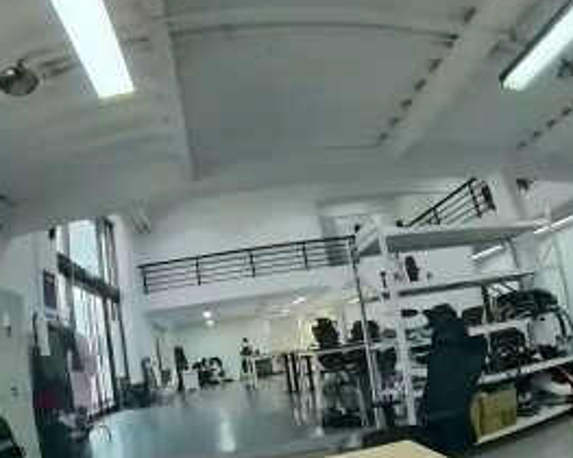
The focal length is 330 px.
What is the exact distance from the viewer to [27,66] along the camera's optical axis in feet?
5.039

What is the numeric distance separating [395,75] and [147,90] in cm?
174.1

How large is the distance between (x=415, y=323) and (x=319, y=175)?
157.7 centimetres

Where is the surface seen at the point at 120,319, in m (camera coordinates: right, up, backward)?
(-2.319, -1.189, -4.105)

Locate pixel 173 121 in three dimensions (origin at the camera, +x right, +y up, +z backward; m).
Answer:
(-0.727, 0.755, -2.190)

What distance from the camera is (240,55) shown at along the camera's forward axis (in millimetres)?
2067

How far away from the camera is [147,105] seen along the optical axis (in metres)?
2.208

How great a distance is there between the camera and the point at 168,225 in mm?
4852

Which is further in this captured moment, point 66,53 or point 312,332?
point 312,332

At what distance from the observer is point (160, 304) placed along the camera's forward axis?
4.298 metres

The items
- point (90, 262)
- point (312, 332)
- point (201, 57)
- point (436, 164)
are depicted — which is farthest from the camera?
point (312, 332)

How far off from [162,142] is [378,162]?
202.6cm

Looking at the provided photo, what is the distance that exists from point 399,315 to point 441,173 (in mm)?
1857

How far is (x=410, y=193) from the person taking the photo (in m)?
6.208

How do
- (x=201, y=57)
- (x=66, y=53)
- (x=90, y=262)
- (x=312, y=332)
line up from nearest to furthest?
(x=66, y=53) → (x=201, y=57) → (x=90, y=262) → (x=312, y=332)

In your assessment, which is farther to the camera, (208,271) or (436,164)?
(208,271)

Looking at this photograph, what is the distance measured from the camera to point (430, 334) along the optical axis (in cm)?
230.0

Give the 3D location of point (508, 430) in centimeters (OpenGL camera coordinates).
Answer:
(190.7, -145.6, -218.3)

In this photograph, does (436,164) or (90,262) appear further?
(90,262)

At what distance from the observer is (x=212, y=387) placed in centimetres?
436.5

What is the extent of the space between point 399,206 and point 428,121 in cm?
358.4

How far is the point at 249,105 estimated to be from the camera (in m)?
2.522

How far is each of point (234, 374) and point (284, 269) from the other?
69.12 inches
